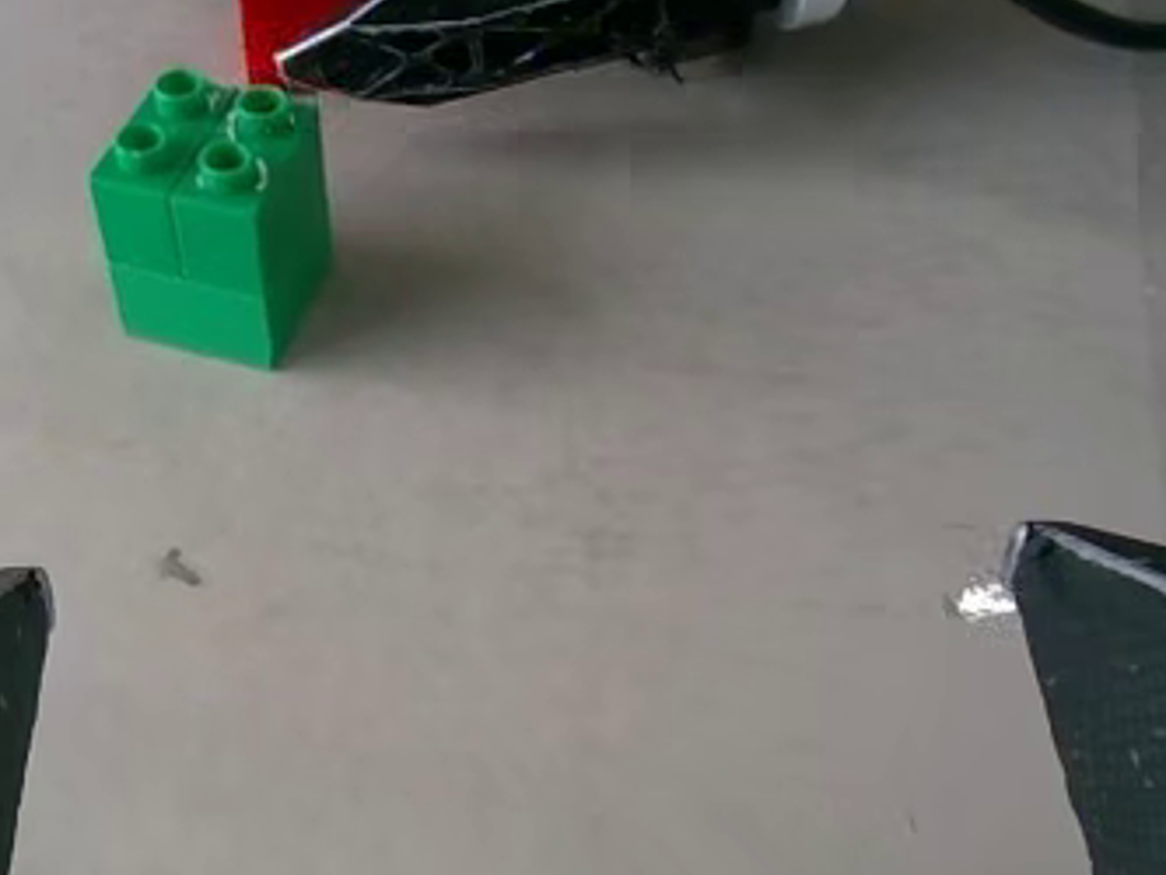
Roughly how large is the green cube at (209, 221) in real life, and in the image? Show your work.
Real size ~ 4.8 cm
Opposite edges: (183, 349), (237, 89)
Size in the image = sqrt((237 - 183)**2 + (349 - 89)**2) = 266 px
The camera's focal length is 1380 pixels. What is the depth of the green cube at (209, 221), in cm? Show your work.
Distance from the camera = focal length * real size / size in the image = 1380 * 4.8 / 266 = 24.9 cm
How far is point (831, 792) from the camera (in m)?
0.201
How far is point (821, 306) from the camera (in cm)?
26.2
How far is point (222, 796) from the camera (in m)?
0.205
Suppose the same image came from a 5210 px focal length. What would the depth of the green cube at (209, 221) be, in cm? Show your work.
Distance from the camera = focal length * real size / size in the image = 5210 * 4.8 / 266 = 94.0 cm
